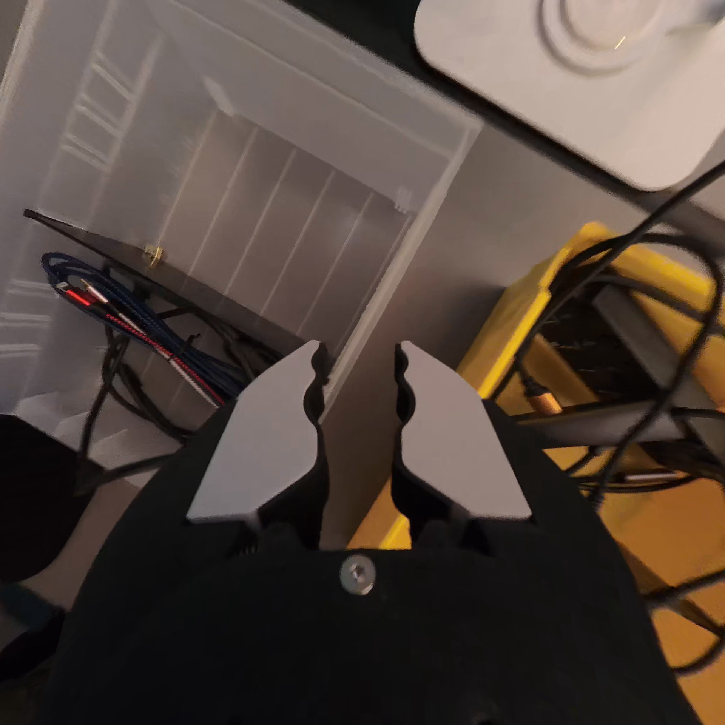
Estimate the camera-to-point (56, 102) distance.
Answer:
The depth is 16.2 cm.
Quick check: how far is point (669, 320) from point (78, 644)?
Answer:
Somewhere around 24.4 cm.
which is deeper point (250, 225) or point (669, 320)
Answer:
Point (250, 225) is farther.
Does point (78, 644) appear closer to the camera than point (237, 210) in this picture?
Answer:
yes
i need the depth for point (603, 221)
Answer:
Roughly 22.7 cm.
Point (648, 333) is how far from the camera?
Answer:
Estimated at 15.5 cm.
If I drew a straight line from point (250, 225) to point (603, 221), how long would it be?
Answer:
About 27.1 cm apart.
